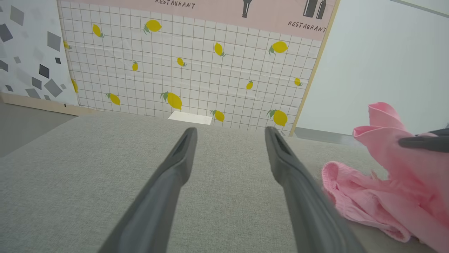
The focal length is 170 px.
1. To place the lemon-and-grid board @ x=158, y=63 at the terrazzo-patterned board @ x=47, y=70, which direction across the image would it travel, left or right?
Left
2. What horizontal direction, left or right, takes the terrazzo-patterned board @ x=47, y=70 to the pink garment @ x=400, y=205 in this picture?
Right
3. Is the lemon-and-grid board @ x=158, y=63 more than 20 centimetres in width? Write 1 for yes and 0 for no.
1
